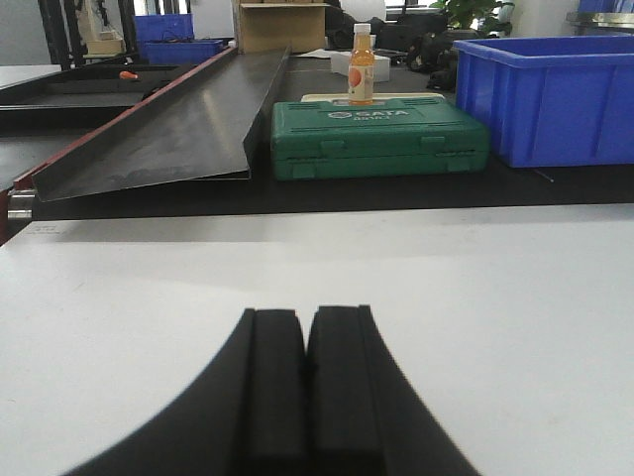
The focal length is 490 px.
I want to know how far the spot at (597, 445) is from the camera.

Approx. 0.352 meters

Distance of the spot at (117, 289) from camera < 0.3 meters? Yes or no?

No

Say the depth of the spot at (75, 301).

Approx. 0.542 meters

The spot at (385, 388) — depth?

Approx. 0.087 meters

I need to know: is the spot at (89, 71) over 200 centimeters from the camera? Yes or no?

Yes

